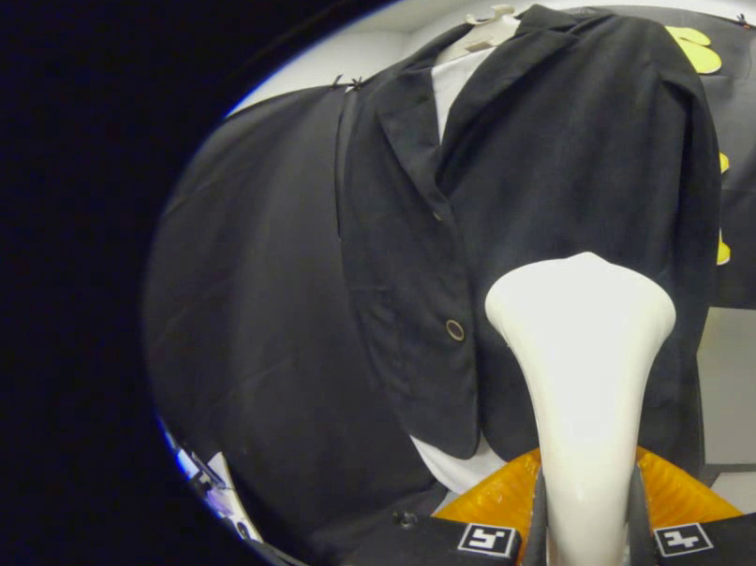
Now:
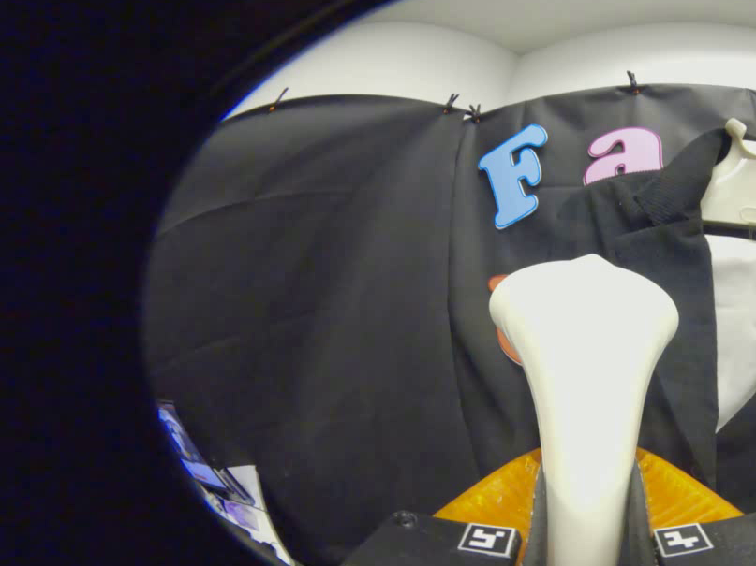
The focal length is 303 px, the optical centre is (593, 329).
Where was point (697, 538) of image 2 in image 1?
on the gripper
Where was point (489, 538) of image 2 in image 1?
on the gripper
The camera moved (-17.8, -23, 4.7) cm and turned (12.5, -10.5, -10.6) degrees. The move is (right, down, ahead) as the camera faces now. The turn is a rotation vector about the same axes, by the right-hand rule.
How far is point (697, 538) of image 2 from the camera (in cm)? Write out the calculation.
In image 1: it moves with the camera, so can't triangulate
Depth ~ 5.5 cm
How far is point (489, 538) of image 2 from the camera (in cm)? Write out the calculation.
In image 1: it moves with the camera, so can't triangulate
Depth ~ 5.5 cm
